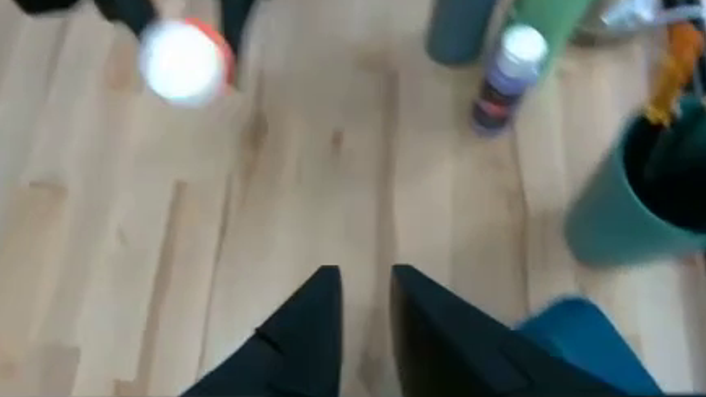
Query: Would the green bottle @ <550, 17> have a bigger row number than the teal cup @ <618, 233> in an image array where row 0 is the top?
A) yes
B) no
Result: B) no
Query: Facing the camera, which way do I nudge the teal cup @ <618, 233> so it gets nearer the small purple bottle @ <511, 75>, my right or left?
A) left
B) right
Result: B) right
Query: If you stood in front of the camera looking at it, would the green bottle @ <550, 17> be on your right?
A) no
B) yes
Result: A) no
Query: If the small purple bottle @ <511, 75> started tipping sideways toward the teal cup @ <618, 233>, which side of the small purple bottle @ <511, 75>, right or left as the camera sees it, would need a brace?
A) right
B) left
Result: A) right
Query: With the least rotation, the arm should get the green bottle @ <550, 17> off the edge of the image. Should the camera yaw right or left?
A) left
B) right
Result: A) left
